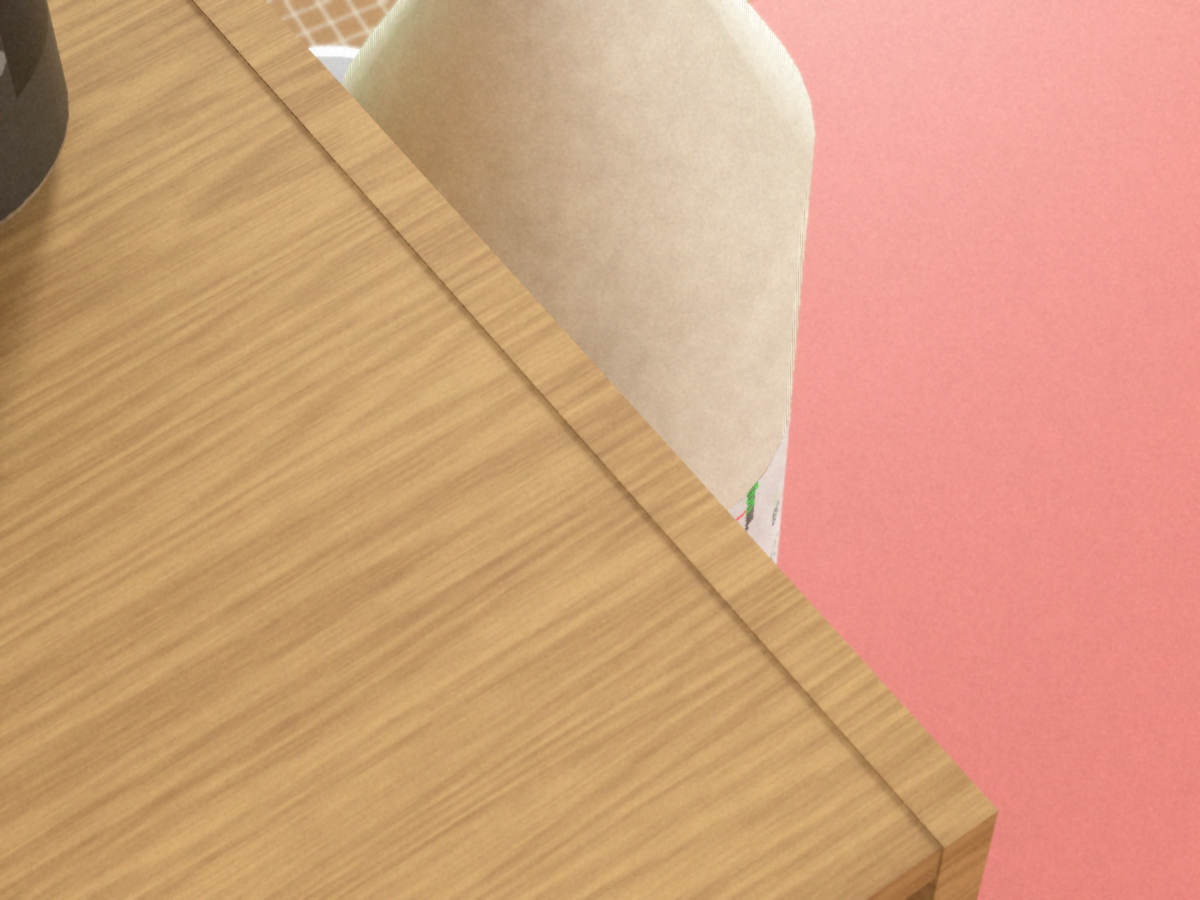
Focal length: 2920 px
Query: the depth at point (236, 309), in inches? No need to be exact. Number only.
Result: 16
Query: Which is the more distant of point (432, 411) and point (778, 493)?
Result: point (778, 493)
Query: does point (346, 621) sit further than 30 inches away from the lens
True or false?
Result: False
